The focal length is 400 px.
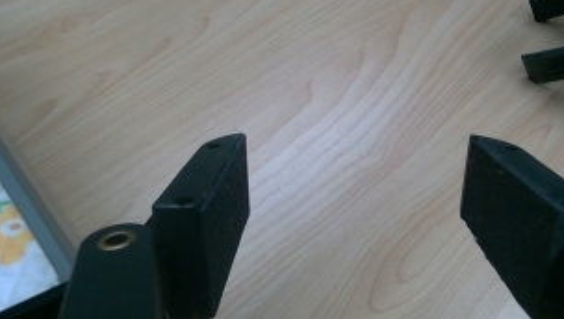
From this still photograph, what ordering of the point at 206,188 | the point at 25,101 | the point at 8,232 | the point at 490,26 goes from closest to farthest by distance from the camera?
the point at 206,188
the point at 8,232
the point at 25,101
the point at 490,26

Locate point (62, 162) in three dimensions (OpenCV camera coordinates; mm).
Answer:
(-127, 1, 245)

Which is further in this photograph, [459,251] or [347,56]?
[347,56]

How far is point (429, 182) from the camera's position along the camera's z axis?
0.235m

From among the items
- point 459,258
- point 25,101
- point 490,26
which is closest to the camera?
point 459,258

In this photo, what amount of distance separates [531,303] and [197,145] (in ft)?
0.670

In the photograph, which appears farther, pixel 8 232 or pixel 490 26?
pixel 490 26

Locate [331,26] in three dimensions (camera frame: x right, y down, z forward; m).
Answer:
(0.037, -0.100, 0.298)

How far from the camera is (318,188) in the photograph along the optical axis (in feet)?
0.769

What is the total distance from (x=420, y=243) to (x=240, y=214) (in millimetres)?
152

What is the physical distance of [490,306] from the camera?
20.1 centimetres

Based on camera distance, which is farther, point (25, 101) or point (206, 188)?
point (25, 101)

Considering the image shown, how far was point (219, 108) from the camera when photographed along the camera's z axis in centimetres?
26.2

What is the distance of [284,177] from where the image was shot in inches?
9.37

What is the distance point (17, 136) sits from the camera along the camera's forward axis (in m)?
0.253

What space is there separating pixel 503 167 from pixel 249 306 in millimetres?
156

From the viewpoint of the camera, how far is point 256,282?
210mm

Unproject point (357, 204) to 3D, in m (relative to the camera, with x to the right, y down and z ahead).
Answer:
(0.043, 0.026, 0.229)

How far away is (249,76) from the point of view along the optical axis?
0.274 m

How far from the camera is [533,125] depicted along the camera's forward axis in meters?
0.254

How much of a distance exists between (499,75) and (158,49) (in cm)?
24.4

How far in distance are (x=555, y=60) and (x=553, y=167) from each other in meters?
0.071

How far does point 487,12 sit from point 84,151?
0.310 meters
